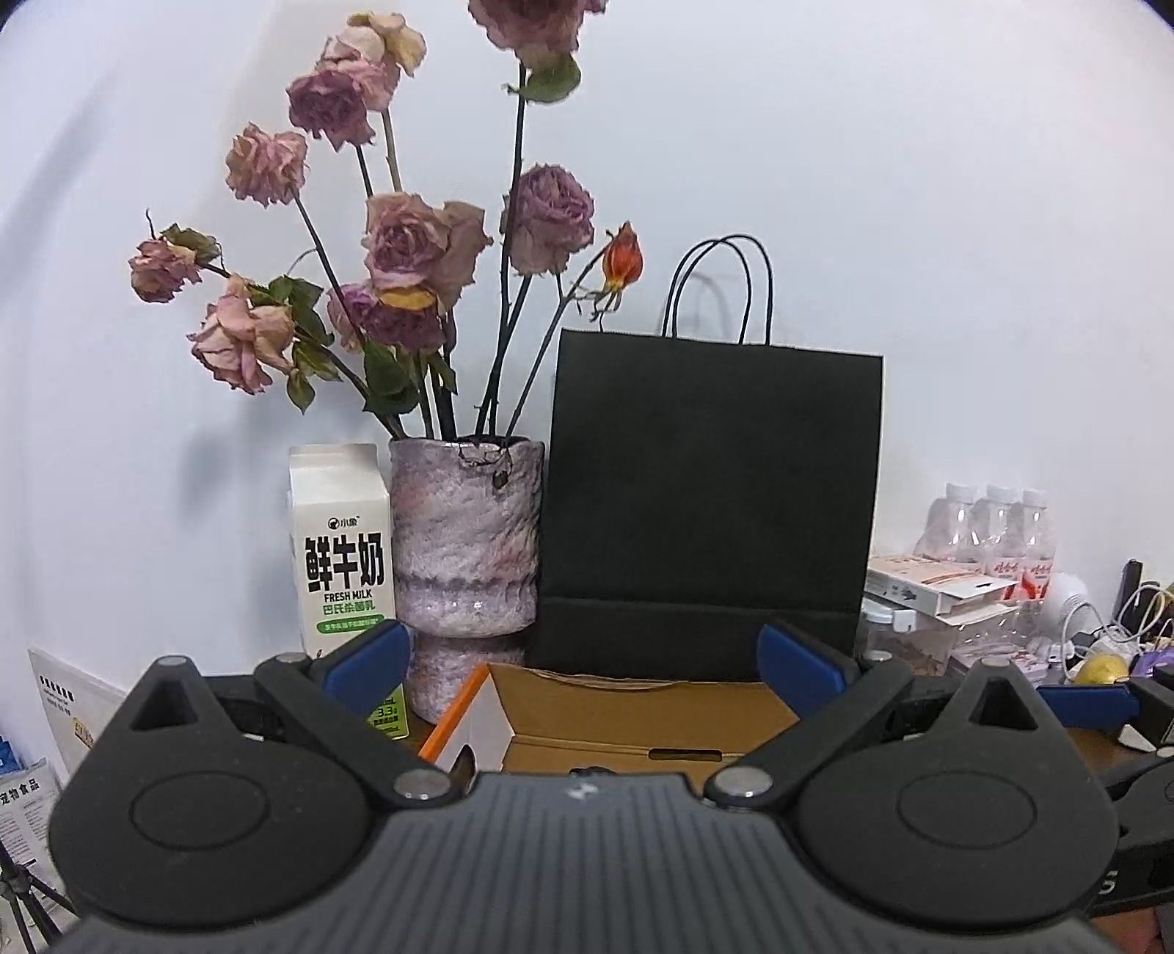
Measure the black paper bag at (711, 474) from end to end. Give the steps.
Actual size ≈ 25.5 cm
Opposite edges: (691, 678), (724, 343)
Size in pixels = sqrt((724 - 691)^2 + (678 - 343)^2) = 337 px
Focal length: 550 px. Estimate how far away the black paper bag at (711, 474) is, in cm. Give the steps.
Distance = focal length * actual size / size in pixels = 550 * 25.5 / 337 = 41.6 cm
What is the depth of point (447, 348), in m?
0.341
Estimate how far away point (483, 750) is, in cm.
34.6
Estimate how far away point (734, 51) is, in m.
0.442
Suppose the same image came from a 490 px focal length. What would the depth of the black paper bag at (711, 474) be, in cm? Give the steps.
Distance = focal length * actual size / size in pixels = 490 * 25.5 / 337 = 37.1 cm
